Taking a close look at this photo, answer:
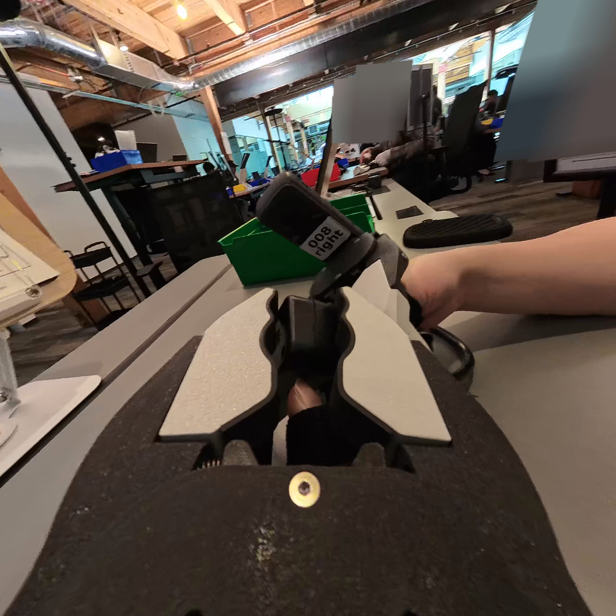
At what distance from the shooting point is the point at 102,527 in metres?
0.047

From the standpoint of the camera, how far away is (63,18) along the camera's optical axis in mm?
3450

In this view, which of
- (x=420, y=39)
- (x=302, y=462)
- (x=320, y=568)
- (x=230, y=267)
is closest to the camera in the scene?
(x=320, y=568)

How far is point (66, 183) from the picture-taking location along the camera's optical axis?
2022mm

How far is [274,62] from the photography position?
4.959 meters

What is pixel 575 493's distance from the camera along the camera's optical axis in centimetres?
14.4

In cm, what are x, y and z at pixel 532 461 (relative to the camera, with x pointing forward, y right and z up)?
(16.2, 14.1, -9.6)

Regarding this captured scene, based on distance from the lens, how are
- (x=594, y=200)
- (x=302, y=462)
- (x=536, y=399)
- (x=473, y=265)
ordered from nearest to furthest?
(x=302, y=462)
(x=536, y=399)
(x=473, y=265)
(x=594, y=200)

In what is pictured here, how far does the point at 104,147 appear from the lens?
1989mm

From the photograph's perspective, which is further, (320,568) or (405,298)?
(405,298)

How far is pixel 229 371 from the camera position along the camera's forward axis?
0.079 meters

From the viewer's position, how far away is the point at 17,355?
244.3 cm

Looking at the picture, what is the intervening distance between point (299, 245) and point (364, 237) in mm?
57

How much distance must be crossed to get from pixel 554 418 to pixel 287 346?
0.201 m

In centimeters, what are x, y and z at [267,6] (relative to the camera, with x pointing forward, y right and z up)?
(432.6, -67.4, 504.1)

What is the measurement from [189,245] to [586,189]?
11.381 feet

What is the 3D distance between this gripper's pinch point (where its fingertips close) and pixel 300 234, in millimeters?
98

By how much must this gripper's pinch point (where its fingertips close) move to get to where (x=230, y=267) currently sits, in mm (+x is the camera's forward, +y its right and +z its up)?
(575, -214, 105)

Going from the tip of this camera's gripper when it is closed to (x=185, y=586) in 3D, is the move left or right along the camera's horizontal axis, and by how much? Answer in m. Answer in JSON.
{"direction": "left", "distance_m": 0.017}

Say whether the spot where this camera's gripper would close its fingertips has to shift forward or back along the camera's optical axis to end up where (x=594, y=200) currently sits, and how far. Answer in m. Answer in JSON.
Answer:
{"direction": "forward", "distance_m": 2.191}

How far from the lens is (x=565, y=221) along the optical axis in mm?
2105

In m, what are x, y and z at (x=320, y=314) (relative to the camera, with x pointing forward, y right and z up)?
(0.127, 0.006, -0.003)

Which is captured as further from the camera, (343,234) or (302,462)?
(343,234)

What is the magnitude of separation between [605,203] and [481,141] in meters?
3.002

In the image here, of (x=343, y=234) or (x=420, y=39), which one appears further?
(x=420, y=39)

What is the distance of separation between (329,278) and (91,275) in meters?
5.530

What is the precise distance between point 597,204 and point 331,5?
15.970 ft
